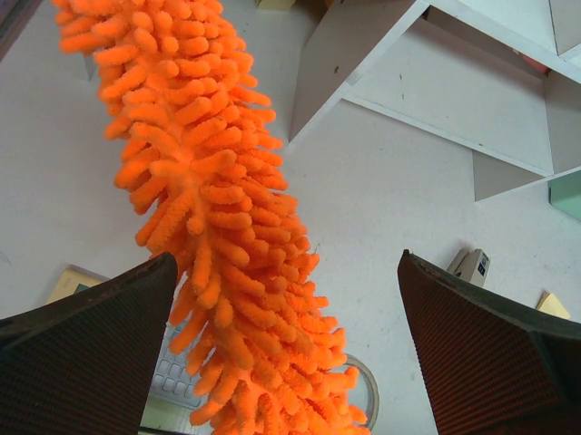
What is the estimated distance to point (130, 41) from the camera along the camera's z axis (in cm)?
15.3

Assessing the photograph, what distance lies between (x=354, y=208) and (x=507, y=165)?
0.246 meters

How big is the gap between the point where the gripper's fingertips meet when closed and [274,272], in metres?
0.021

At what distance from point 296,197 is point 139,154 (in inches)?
11.58

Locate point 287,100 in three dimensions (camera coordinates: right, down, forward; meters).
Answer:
(-0.004, -0.155, 0.473)

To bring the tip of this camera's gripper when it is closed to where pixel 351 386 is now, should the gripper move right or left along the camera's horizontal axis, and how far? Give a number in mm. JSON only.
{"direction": "right", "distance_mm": 34}

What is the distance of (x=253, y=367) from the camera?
157 mm

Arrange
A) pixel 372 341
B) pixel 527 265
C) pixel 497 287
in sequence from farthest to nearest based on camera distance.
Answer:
pixel 527 265, pixel 497 287, pixel 372 341

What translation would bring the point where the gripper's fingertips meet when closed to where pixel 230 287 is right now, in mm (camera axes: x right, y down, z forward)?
(-25, 14, 10)

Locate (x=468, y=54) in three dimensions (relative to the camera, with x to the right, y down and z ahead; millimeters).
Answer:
(224, -205, 444)

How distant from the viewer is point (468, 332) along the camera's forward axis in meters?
0.090

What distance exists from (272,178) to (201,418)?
0.379 ft

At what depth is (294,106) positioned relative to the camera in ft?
1.537

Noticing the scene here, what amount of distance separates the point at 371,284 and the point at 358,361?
95 mm

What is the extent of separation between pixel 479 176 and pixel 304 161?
299mm

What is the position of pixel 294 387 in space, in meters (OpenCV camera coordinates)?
(0.002, 0.079, 0.164)

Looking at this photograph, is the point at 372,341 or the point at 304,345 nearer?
the point at 304,345

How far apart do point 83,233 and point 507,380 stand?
1.203 ft

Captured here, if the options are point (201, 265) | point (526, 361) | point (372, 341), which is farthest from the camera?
point (372, 341)

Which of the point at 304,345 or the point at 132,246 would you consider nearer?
the point at 304,345

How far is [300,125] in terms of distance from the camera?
0.430 metres

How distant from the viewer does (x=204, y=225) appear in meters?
0.158

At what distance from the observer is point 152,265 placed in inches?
4.95

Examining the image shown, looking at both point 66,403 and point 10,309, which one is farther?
point 10,309

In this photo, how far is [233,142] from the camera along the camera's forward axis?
160mm

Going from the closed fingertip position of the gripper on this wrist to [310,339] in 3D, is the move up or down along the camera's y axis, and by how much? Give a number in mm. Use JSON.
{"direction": "down", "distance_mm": 43}

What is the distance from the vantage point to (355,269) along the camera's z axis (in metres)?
0.448
